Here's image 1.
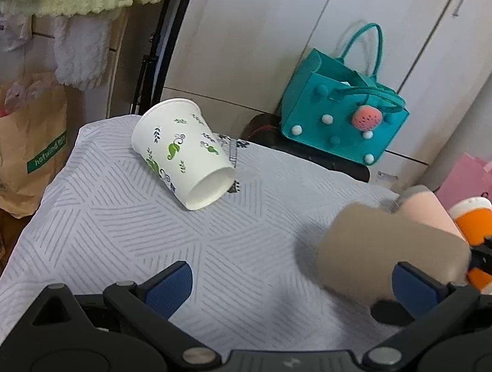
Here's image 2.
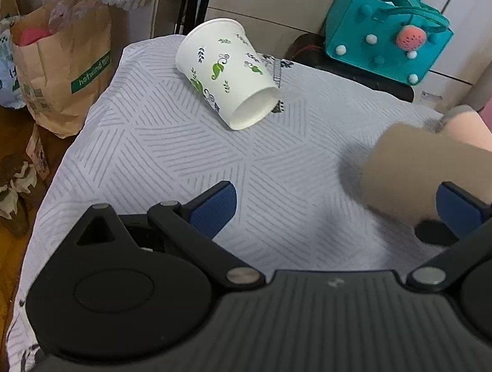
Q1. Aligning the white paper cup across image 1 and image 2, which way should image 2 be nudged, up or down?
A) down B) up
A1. A) down

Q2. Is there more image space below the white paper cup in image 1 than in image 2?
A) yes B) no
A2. B) no

